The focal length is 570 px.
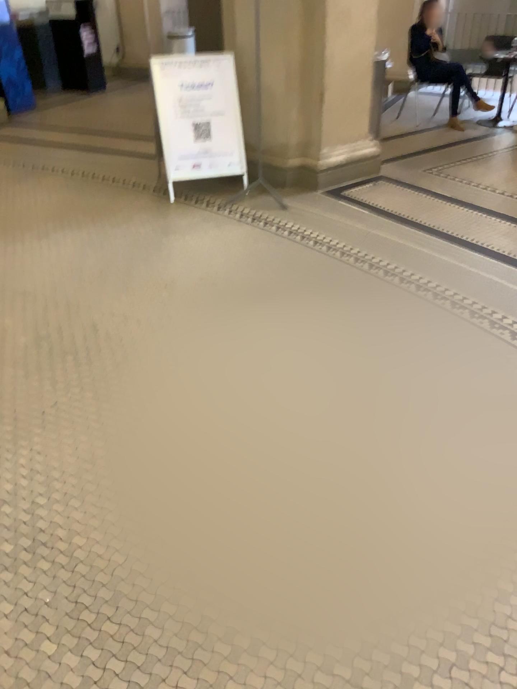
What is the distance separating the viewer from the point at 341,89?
491 cm

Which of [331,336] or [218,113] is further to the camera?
[218,113]

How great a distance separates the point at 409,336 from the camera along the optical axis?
2.84 metres

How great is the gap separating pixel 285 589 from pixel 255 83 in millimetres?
4057

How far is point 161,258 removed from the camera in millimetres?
3674

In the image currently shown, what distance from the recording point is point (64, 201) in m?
4.61

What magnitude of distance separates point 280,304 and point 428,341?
820 mm

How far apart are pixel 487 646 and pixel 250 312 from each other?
6.36 ft

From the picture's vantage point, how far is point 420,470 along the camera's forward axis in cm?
210

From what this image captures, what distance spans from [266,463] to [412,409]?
2.22ft

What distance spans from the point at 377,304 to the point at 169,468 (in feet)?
5.04

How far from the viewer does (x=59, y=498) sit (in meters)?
2.02

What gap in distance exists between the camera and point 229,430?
2311 mm

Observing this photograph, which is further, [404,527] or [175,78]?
[175,78]

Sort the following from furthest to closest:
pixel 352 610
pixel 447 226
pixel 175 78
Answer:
pixel 175 78 > pixel 447 226 > pixel 352 610

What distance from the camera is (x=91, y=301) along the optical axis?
3.20m

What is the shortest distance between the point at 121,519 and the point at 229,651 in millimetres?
595

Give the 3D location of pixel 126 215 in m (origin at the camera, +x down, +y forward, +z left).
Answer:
(-0.96, 4.31, 1.00)

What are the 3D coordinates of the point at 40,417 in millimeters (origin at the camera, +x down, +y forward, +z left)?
(311, 2387, 912)

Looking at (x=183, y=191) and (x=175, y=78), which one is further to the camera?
(x=183, y=191)

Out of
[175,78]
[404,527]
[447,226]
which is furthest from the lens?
[175,78]

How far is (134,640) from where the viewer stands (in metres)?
1.59

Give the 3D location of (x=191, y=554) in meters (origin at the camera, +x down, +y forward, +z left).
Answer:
(0.67, 1.82, 0.22)
